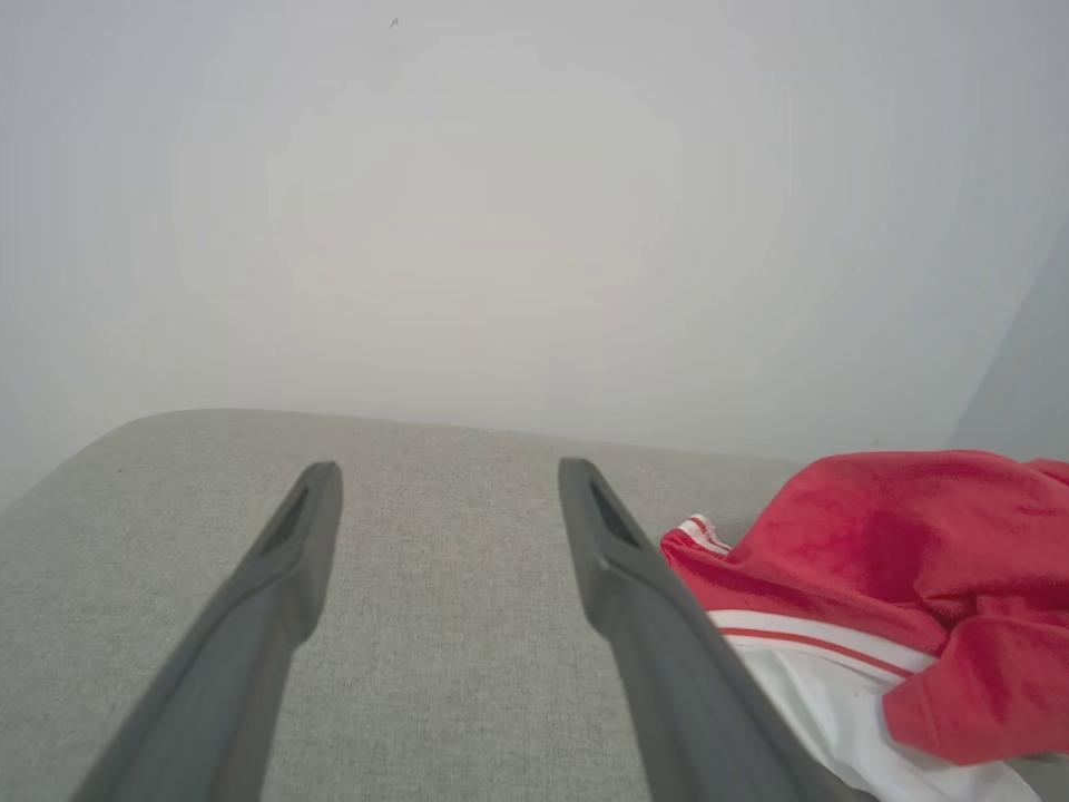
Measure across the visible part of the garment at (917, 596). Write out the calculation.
Real span ~ 13.2 cm
Edge pixels: (917, 453), (917, 747)
Span in the image = 747 - 453 = 294 px
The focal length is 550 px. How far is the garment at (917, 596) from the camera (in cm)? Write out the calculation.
Depth = focal length * real span / span in the image = 550 * 13.2 / 294 = 24.7 cm
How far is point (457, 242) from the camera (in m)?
0.584
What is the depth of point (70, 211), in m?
0.549
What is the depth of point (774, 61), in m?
0.517
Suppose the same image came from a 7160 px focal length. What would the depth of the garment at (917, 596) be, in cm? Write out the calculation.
Depth = focal length * real span / span in the image = 7160 * 13.2 / 294 = 321.5 cm
